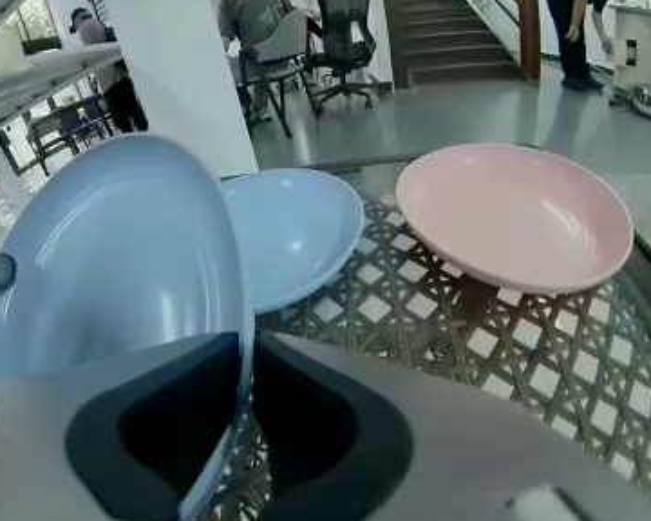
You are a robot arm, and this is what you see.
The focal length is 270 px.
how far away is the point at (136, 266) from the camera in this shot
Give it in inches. 5.1 in
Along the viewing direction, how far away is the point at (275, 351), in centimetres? 9.2 cm
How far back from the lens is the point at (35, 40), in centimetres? 256.9 cm
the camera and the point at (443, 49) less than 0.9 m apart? no
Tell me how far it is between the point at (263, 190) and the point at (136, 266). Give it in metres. 0.266 m
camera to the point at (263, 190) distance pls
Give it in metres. 0.374 m
